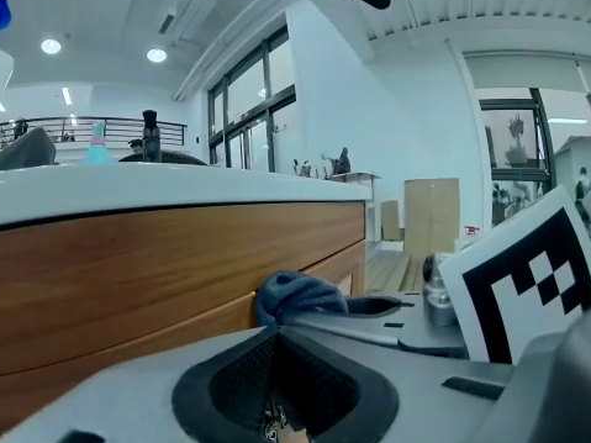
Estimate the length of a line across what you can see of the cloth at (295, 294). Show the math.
Actual size ≈ 6.5 cm
Opposite edges: (256, 301), (336, 288)
Apparent size = √((336 - 256)² + (301 - 288)²) = 81 px
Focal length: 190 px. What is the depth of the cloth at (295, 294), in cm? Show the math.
Distance from the camera = focal length × actual size / apparent size = 190 × 6.5 / 81 = 15.2 cm
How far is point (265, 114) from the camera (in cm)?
340.5
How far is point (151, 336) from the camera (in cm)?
9.2
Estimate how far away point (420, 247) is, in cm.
179.8
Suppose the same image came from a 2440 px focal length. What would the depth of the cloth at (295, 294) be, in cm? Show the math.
Distance from the camera = focal length × actual size / apparent size = 2440 × 6.5 / 81 = 195.8 cm
